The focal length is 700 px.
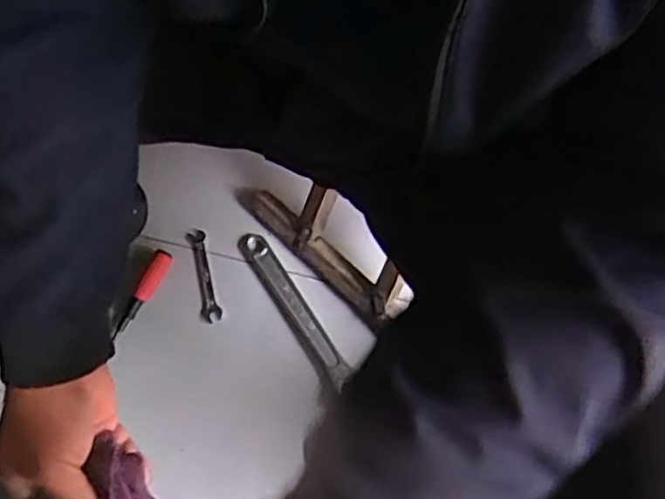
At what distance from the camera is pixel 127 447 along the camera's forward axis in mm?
530

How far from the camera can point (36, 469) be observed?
0.466 m

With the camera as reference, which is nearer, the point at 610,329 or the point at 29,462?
the point at 610,329

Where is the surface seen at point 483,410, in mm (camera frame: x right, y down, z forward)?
(65, 69, 297)

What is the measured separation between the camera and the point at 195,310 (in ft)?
2.837

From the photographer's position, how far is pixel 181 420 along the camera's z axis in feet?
2.675

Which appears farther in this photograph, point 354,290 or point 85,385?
point 354,290

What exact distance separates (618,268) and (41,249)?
0.323 m

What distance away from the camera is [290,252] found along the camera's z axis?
879mm

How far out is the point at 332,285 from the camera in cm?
84.7

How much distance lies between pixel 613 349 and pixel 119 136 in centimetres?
30.1

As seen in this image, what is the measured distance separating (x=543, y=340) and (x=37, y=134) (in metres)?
0.297

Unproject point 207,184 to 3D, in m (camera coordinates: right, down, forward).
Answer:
(-0.160, -0.083, 0.888)

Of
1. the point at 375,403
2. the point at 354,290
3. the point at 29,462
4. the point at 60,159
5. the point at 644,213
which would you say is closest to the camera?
the point at 644,213

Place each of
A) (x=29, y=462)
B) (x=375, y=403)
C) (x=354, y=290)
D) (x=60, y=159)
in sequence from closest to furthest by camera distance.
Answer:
1. (x=375, y=403)
2. (x=60, y=159)
3. (x=29, y=462)
4. (x=354, y=290)

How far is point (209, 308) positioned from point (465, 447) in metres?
0.602

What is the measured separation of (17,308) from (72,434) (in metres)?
0.096

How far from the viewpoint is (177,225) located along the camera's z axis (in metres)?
0.885

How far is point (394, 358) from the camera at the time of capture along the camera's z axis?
13.12 inches

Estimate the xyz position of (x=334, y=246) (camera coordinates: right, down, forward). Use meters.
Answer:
(0.003, -0.004, 0.871)

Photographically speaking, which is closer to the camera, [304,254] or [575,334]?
[575,334]

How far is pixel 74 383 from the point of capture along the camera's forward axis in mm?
467

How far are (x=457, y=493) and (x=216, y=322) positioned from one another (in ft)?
1.950
